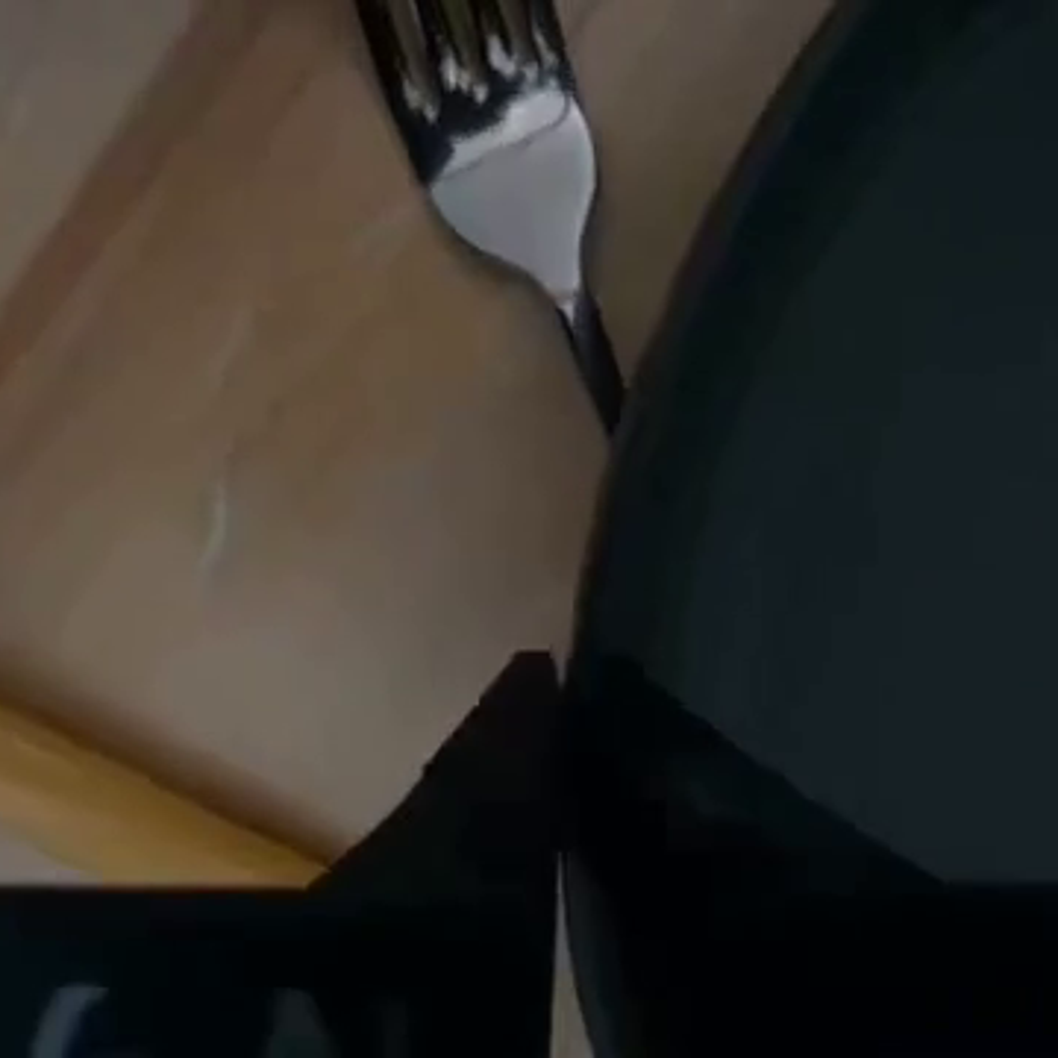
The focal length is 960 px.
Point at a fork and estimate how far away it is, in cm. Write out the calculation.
Position in the image: (468, 60)
Endpoints: (451, 226), (595, 182)
Span in pixels = √((595 − 451)² + (226 − 182)²) = 151 px
Physical span ≈ 1.8 cm
Distance = focal length × physical span ÷ span in pixels = 960 × 1.8 ÷ 151 = 11.4 cm
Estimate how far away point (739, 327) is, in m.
0.114
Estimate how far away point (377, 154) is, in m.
0.109
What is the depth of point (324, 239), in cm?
11.0
